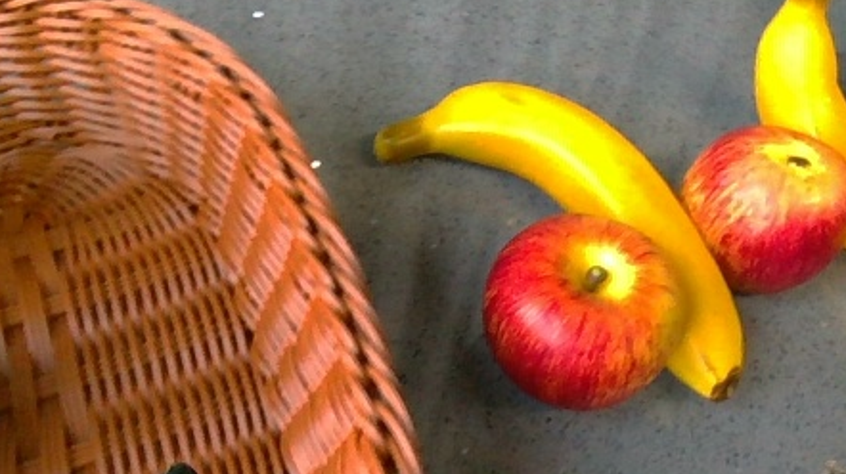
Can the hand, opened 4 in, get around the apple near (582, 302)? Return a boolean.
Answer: True
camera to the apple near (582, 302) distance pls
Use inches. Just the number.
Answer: 10.1
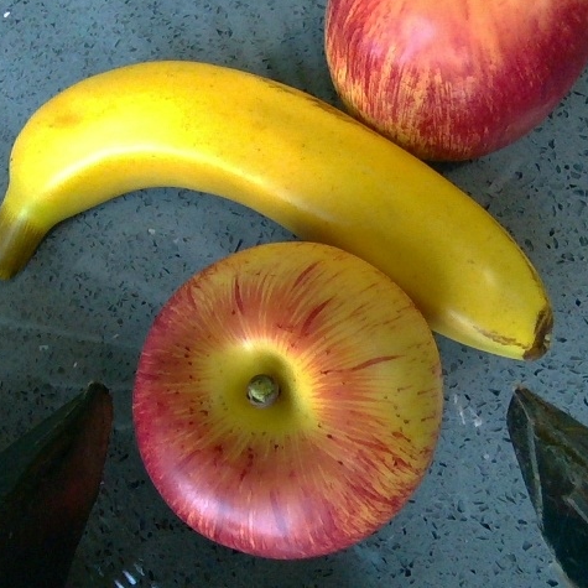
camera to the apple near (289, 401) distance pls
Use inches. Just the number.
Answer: 4.0
